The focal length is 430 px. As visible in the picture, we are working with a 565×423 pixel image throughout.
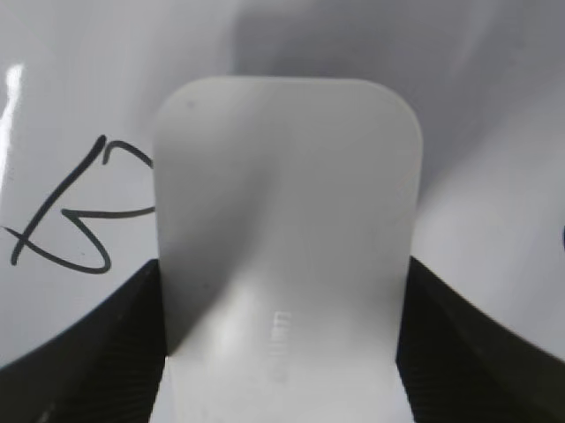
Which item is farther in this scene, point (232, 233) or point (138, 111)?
point (138, 111)

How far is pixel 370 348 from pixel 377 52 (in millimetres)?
99

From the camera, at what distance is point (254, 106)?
0.097 meters

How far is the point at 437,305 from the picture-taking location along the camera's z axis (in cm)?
9.1

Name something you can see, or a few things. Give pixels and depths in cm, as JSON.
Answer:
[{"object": "eraser", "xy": [287, 211], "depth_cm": 10.3}]

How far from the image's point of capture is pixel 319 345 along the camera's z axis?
0.112 meters

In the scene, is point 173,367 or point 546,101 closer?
point 173,367

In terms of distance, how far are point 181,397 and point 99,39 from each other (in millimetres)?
121

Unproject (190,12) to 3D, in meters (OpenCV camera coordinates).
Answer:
(-0.032, -0.063, 0.149)

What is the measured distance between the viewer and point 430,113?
0.160 m

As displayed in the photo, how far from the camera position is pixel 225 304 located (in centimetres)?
10.9

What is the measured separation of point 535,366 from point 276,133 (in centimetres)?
6.5

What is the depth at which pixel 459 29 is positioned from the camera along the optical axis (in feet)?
0.487

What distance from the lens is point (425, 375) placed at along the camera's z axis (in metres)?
0.095

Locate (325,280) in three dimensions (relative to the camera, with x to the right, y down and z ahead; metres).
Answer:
(0.010, 0.021, 0.107)

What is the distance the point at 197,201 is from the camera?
10.2cm

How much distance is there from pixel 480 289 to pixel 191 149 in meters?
0.148
